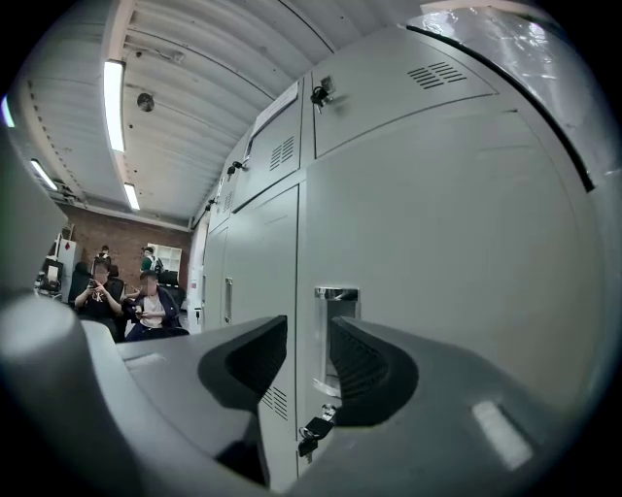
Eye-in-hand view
- Does the point at (x=190, y=198) lie beyond 500 cm of the camera? Return a boolean.
- false
- Depth of the point at (x=200, y=212) from the viewer?
- approx. 307 cm
- Say how much deeper the point at (x=214, y=176) sits than the point at (x=273, y=291).
- approx. 195 cm
- please estimate depth for the point at (x=365, y=279)
- approx. 12 cm
- How far into the scene is the point at (x=188, y=265), counting from the camera?
- approx. 338 cm
- Report the point-to-point distance between the point at (x=200, y=212) and the point at (x=353, y=191).
- approx. 404 cm
- Let me check the distance from the point at (x=190, y=198) to the point at (x=214, y=176).
- approx. 112 cm
